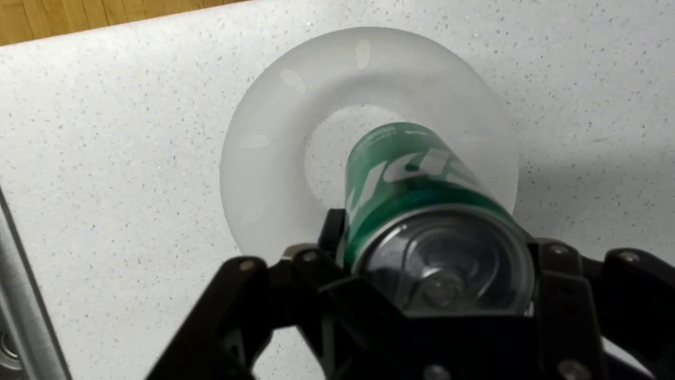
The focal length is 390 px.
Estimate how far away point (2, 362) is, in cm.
39.8
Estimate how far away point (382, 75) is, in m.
0.307
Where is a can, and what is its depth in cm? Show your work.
Location: (436, 248)
Endpoints: (348, 218), (512, 218)
Apparent size = 512 - 348 = 164 px
Actual size ≈ 5.3 cm
Distance from the camera = focal length * actual size / apparent size = 390 * 5.3 / 164 = 12.6 cm
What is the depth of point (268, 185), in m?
0.305
